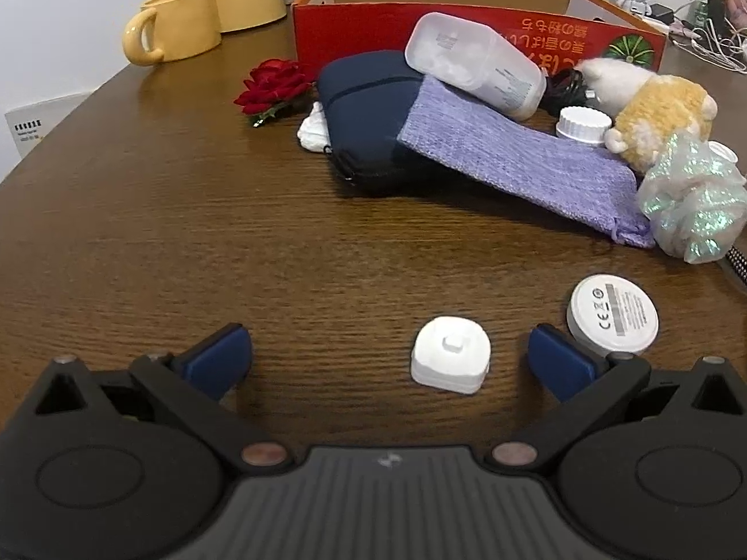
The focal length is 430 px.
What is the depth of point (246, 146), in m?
0.269
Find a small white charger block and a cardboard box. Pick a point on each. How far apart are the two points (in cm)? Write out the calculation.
Small white charger block: pixel (452, 349), depth ≈ 14.4 cm
Cardboard box: pixel (347, 12), depth ≈ 29.5 cm
Difference across the image ≈ 21.5 cm
Depth difference = 29.5 - 14.4 = 15.1 cm
Total distance = sqrt(difference across the image^2 + depth difference^2) = sqrt(21.5^2 + 15.1^2) = 26.3 cm
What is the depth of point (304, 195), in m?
0.228
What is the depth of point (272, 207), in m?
0.220
